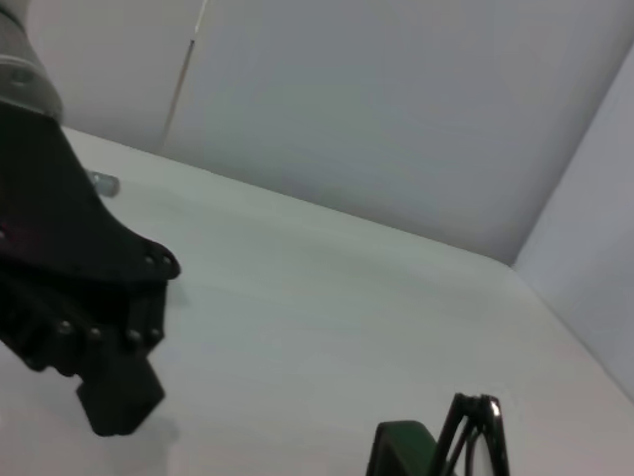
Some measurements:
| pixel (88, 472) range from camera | 12 inches |
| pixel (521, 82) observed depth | 30 inches |
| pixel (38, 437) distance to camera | 13 inches |
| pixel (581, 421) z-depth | 22 inches |
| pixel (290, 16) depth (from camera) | 26 inches |
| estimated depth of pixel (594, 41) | 30 inches |
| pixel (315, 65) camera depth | 28 inches |
